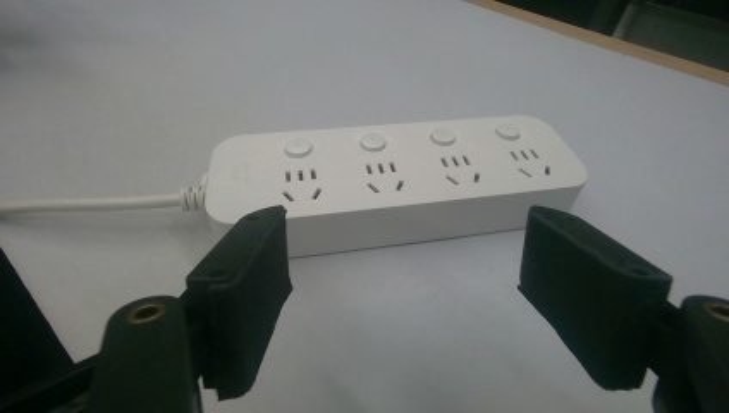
### Check which of the surface at x=525, y=126 and the surface at x=320, y=293 is farther from the camera. Answer in a sentence.
That would be the surface at x=525, y=126.

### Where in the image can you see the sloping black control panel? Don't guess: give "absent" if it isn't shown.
absent

### Which is closer: the surface at x=418, y=66, the power strip located at x=396, y=184? Answer in a sentence. Don't guess: give "absent" if it isn't shown.
The power strip located at x=396, y=184 is closer to the camera.

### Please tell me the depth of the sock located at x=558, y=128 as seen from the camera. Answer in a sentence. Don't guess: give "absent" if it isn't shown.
absent

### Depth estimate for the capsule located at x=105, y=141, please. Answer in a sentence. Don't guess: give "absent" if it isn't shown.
absent

### How far do you reckon the surface at x=654, y=86 is from the surface at x=614, y=93? Answer in a sentence.
That's roughly 2.0 inches.

